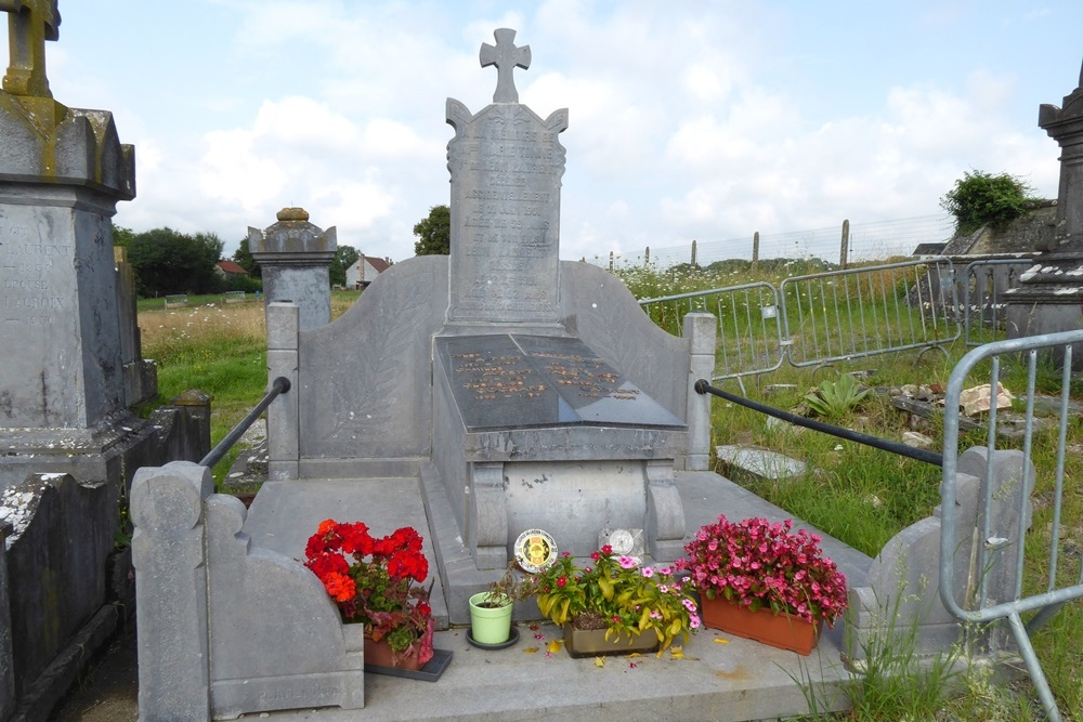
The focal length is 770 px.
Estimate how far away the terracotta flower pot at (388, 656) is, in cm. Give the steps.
Opposite edges: (363, 645), (427, 661)
True span ≈ 24.4 cm
Span in pixels = √((427 - 363)² + (661 - 645)²) = 66 px
Depth = focal length × true span / span in pixels = 770 × 24.4 / 66 = 284.7 cm
